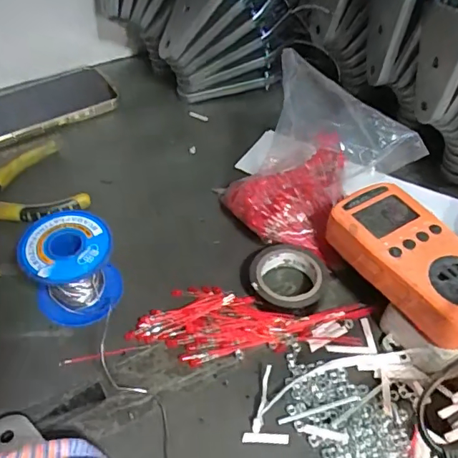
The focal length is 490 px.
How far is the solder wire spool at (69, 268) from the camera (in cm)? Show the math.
Edges: (69, 210), (69, 326)
True span ≈ 8.6 cm
Apparent span = 326 − 210 = 116 px
Distance = focal length × true span ÷ apparent span = 490 × 8.6 ÷ 116 = 36.3 cm
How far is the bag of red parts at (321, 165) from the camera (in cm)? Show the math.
Edges: (282, 55), (427, 153)
True span ≈ 14.5 cm
Apparent span = √((427 − 282)² + (153 − 55)²) = 175 px
Distance = focal length × true span ÷ apparent span = 490 × 14.5 ÷ 175 = 40.6 cm
